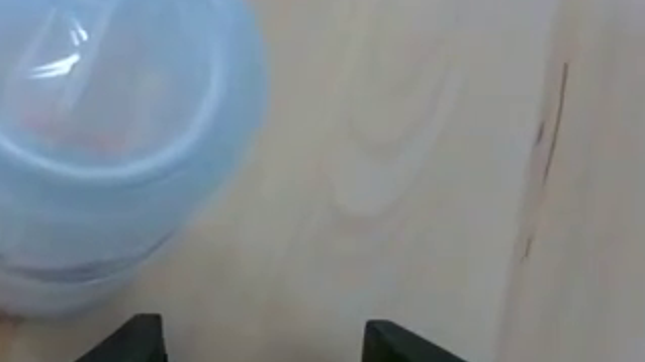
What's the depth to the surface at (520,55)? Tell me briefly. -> The surface at (520,55) is at a depth of 6.1 inches.
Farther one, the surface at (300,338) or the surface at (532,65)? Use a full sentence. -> Given the surface at (300,338) and the surface at (532,65), the farther one from the lens is the surface at (532,65).
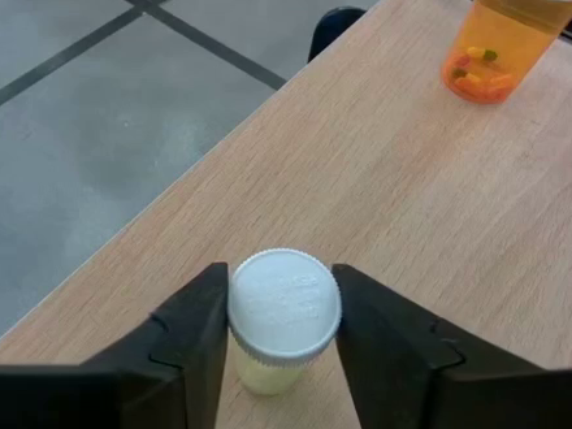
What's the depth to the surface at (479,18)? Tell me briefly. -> The surface at (479,18) is at a depth of 7.8 inches.
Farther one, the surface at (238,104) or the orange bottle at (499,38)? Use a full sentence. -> Given the surface at (238,104) and the orange bottle at (499,38), the farther one from the lens is the surface at (238,104).
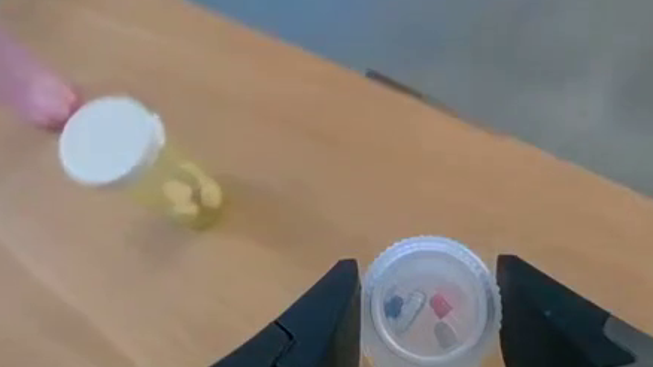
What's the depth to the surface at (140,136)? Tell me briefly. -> The surface at (140,136) is at a depth of 5.5 inches.
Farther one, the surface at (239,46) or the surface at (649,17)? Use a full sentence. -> Given the surface at (239,46) and the surface at (649,17), the farther one from the lens is the surface at (649,17).
